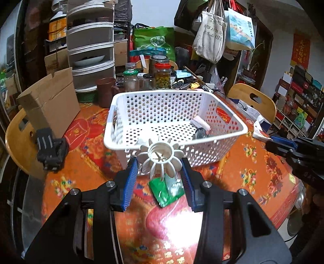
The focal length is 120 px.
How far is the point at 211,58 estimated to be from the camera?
2.489 ft

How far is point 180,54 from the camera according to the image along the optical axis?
1054 millimetres

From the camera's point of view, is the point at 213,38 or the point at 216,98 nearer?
the point at 216,98

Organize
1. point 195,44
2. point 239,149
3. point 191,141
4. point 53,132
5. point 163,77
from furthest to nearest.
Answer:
point 195,44 → point 163,77 → point 239,149 → point 53,132 → point 191,141

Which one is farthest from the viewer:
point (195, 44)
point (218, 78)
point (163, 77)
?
point (218, 78)

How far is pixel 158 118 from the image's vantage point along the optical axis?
0.402m

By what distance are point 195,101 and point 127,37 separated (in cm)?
80.8

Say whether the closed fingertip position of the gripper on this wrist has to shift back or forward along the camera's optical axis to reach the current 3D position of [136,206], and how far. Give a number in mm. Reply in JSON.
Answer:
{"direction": "forward", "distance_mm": 91}

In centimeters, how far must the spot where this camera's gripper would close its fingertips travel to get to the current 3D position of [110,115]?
16.3

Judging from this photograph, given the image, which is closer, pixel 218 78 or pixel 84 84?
pixel 84 84

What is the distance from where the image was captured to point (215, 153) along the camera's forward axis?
25.7 centimetres

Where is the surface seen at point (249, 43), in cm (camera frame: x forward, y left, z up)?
(57.4, -66.8, 62.6)

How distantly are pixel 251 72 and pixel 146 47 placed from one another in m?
1.920

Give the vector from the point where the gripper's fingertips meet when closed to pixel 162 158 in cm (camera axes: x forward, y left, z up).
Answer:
(-1.9, -0.4, 0.8)

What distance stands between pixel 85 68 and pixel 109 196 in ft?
1.797

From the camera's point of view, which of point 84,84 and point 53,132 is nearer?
point 53,132

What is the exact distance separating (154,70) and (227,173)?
1.855ft

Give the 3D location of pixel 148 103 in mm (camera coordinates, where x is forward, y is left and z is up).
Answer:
(370, 29, 74)

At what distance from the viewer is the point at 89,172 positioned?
0.881 feet

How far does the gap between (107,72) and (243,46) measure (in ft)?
3.080

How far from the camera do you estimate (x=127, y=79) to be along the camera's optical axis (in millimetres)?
448

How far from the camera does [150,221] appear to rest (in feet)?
0.650

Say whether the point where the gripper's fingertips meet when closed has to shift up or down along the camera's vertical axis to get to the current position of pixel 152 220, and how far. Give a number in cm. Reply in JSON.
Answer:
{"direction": "down", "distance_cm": 14.7}

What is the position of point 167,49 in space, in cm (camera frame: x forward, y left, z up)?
(95.1, -7.4, 69.8)

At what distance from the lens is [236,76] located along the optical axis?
1.832 meters

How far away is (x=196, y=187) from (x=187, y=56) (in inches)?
50.36

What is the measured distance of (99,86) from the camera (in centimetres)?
43.6
